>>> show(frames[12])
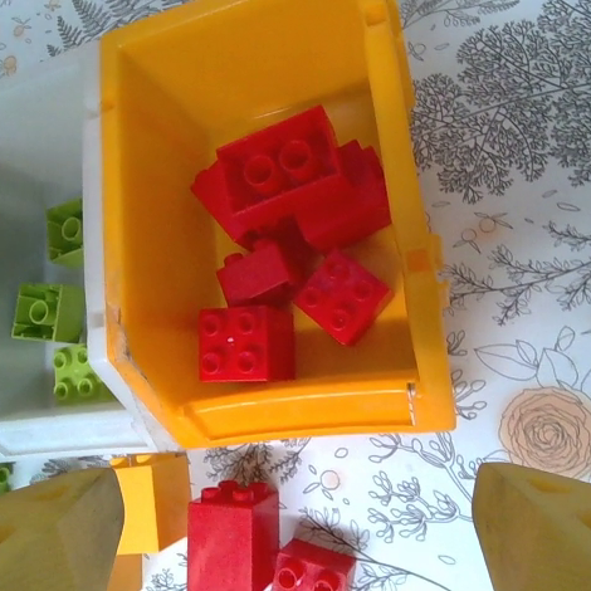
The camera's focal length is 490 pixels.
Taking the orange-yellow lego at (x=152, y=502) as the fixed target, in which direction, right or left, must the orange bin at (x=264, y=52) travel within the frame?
Left.
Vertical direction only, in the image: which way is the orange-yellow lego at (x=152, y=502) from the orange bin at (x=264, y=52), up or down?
Down.
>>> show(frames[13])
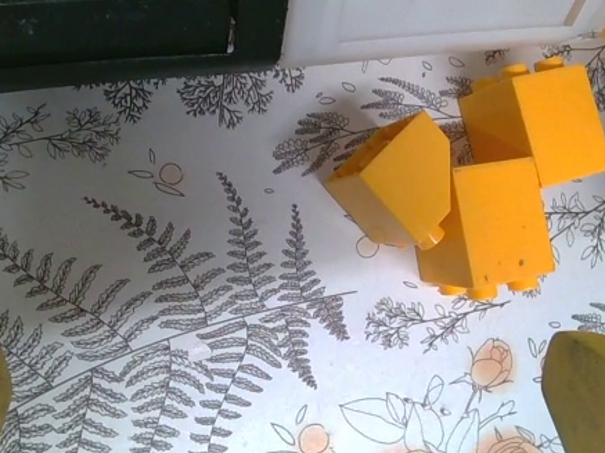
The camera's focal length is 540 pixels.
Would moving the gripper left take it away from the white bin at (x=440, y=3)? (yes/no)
Yes.
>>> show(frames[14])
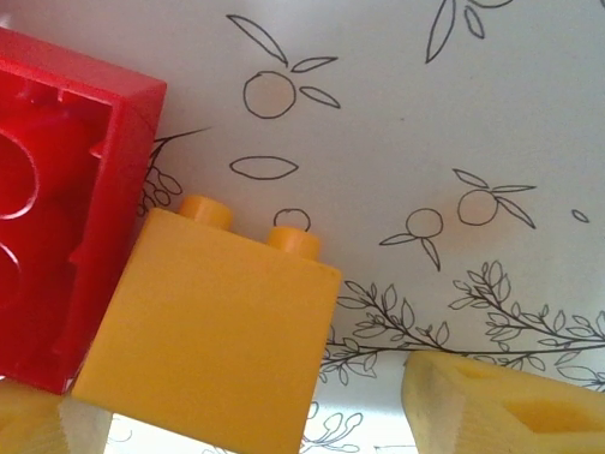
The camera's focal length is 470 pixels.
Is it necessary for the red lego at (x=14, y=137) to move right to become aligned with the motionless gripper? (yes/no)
Yes.
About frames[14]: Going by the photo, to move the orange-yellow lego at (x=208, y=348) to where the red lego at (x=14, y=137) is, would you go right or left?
Left.
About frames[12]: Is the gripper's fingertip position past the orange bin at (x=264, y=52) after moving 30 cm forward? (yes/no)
Yes.
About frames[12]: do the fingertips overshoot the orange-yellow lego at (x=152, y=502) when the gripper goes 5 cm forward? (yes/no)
No.
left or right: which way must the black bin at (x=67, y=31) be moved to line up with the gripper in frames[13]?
Right.
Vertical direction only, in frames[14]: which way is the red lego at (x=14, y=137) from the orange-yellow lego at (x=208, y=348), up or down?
Up.
